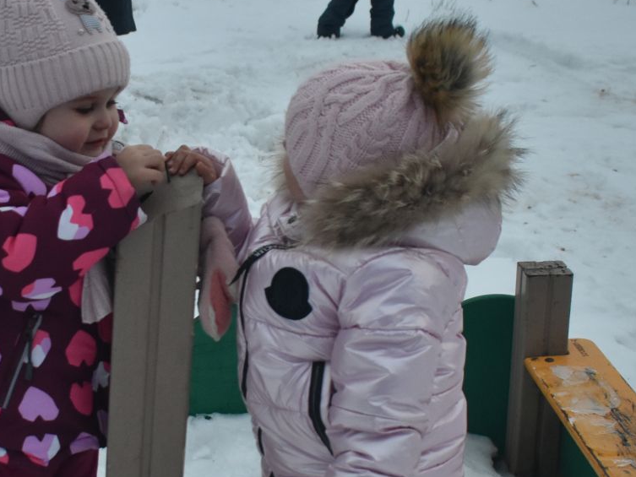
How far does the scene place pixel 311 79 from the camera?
1853 millimetres

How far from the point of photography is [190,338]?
65.3 inches

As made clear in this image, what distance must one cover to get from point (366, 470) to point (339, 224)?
36cm

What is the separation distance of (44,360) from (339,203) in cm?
54

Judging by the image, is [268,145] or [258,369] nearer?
[258,369]

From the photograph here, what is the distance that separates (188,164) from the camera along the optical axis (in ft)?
5.47

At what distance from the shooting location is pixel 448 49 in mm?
1724

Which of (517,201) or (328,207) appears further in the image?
(517,201)

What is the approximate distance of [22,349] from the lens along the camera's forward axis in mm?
1793

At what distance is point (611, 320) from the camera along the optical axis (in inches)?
167

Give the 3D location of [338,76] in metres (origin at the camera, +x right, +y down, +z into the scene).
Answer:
(0.03, -0.25, 1.81)

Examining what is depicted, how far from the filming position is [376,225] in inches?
65.2

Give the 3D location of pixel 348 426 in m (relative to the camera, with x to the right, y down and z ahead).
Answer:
(0.04, 0.26, 1.60)

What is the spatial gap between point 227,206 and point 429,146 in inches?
13.3

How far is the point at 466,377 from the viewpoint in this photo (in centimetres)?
326

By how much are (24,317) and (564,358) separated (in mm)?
1789

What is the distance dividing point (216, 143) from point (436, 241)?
4.45 m

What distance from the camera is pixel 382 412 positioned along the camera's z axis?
5.19 feet

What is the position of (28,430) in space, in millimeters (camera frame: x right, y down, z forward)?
(-470, 312, 1804)

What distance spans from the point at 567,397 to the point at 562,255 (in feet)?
6.76

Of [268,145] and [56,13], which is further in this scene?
[268,145]
